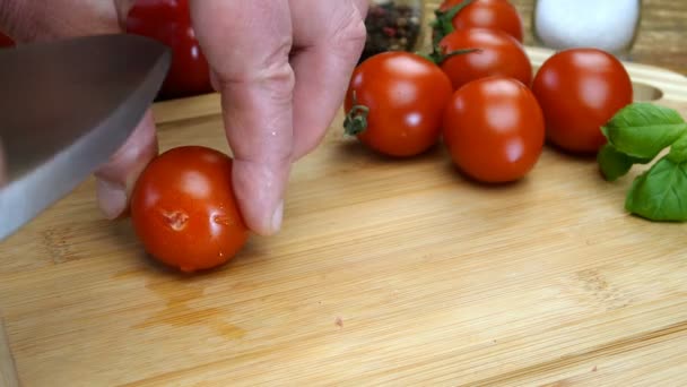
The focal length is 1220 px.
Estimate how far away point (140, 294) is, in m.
0.361
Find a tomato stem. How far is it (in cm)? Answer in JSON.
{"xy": [445, 57], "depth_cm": 45.9}
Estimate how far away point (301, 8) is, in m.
0.373
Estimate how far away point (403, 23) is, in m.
0.537
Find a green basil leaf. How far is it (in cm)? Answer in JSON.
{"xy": [616, 162], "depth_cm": 41.5}
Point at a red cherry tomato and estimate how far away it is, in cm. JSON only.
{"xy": [188, 209], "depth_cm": 36.4}
